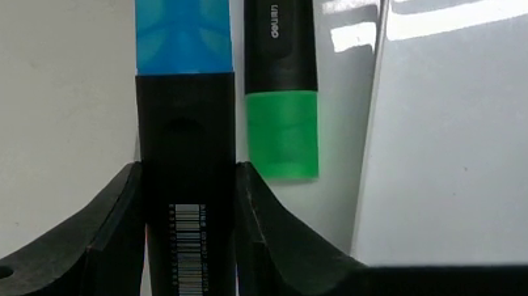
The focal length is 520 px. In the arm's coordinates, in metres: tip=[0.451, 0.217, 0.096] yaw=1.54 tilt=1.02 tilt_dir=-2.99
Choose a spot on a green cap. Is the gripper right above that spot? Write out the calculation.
Green cap: pixel (282, 118)
Spot straight below the gripper: (192, 175)
Error right in the picture: about 0.017 m
Error up in the picture: about 0.020 m
Picture right, in the arm's axes = (cos(yaw), sin(yaw)) = (cos(1.54), sin(1.54)) = (0.031, 1.000)
Picture up, in the arm's axes = (-sin(yaw), cos(yaw)) = (-1.000, 0.031)
Move = error right * picture right + error up * picture up = 0.017 * (0.031, 1.000) + 0.020 * (-1.000, 0.031) = (-0.019, 0.018) m
Target = tip + move = (0.451, 0.217) + (-0.019, 0.018) = (0.432, 0.235) m
Length of the move = sqrt((-0.019)^2 + 0.018^2) = 0.026 m
Lined up (within 0.02 m)? 0.026 >= 0.02, so no
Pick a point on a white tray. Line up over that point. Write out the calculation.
White tray: pixel (491, 160)
Spot straight below the gripper: (192, 175)
Error right in the picture: about 0.090 m
Error up in the picture: about 0.003 m
Picture right, in the arm's axes = (cos(yaw), sin(yaw)) = (cos(1.54), sin(1.54)) = (0.031, 1.000)
Picture up, in the arm's axes = (-sin(yaw), cos(yaw)) = (-1.000, 0.031)
Move = error right * picture right + error up * picture up = 0.090 * (0.031, 1.000) + 0.003 * (-1.000, 0.031) = (0.000, 0.090) m
Target = tip + move = (0.451, 0.217) + (0.000, 0.090) = (0.451, 0.307) m
Length of the move = sqrt(0.000^2 + 0.090^2) = 0.090 m
Lined up to begin with (within 0.02 m)? 0.090 >= 0.02, so no
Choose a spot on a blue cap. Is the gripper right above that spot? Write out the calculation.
Blue cap: pixel (184, 32)
Spot straight below the gripper: (192, 175)
Error right in the picture: about 0.005 m
Error up in the picture: about 0.036 m
Picture right, in the arm's axes = (cos(yaw), sin(yaw)) = (cos(1.54), sin(1.54)) = (0.031, 1.000)
Picture up, in the arm's axes = (-sin(yaw), cos(yaw)) = (-1.000, 0.031)
Move = error right * picture right + error up * picture up = 0.005 * (0.031, 1.000) + 0.036 * (-1.000, 0.031) = (-0.036, 0.006) m
Target = tip + move = (0.451, 0.217) + (-0.036, 0.006) = (0.415, 0.223) m
Length of the move = sqrt((-0.036)^2 + 0.006^2) = 0.036 m
Lined up (within 0.02 m)? 0.036 >= 0.02, so no
